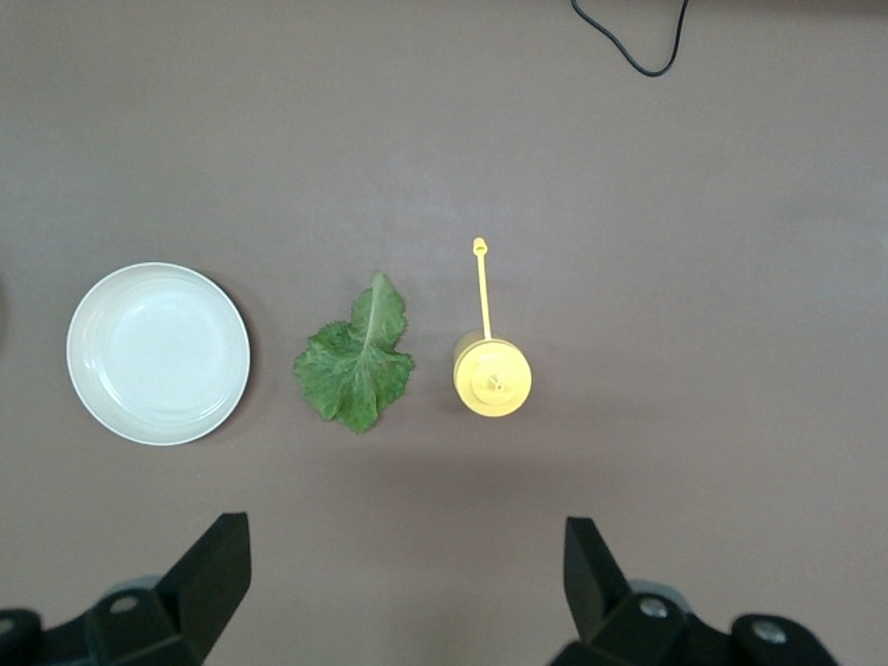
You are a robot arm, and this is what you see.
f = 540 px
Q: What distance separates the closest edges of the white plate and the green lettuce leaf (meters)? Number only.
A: 0.047
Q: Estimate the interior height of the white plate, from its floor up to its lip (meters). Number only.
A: 0.017
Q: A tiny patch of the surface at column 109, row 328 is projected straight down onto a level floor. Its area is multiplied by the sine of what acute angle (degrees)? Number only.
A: 74
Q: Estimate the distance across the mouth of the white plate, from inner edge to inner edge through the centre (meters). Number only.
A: 0.185
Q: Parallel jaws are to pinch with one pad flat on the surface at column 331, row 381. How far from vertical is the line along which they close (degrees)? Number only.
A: 10
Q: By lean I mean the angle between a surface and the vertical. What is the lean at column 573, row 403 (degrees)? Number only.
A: 90
